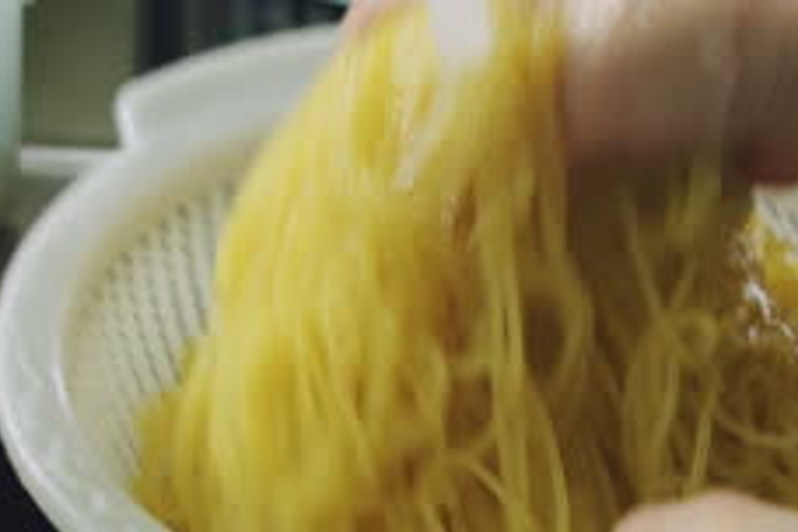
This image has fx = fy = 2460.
Next, the distance between the spot at pixel [425, 103] and the colander handle at [222, 85]. Tell me briefly.
Around 9.5 cm.
Give me the direct distance from the spot at pixel [330, 166] to the spot at pixel [145, 113]. Answer in a sentence.
They're about 8.3 cm apart.
What's the depth to the colander handle at [222, 85]? Answer in a sentence.
The camera is 69.7 cm from the colander handle at [222, 85].
